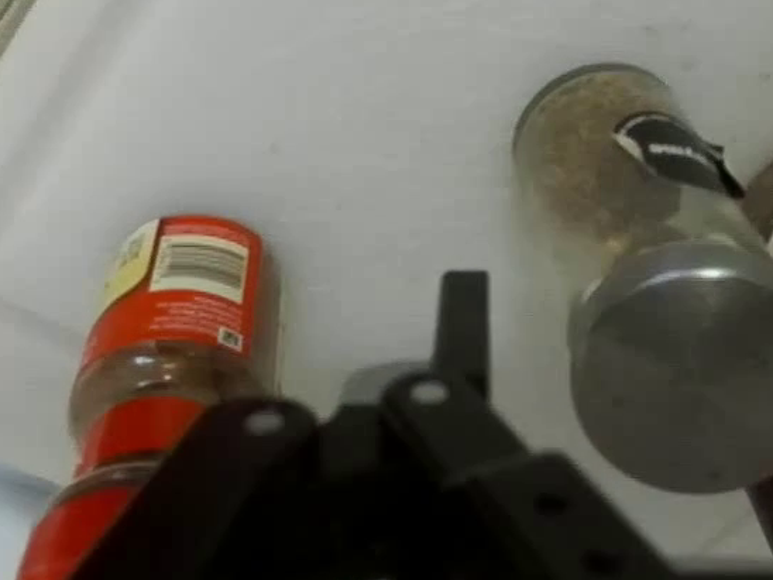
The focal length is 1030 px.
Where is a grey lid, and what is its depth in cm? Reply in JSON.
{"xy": [700, 367], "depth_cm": 17.5}
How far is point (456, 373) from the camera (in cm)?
12.9
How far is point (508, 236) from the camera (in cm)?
27.1
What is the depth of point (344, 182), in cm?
25.6
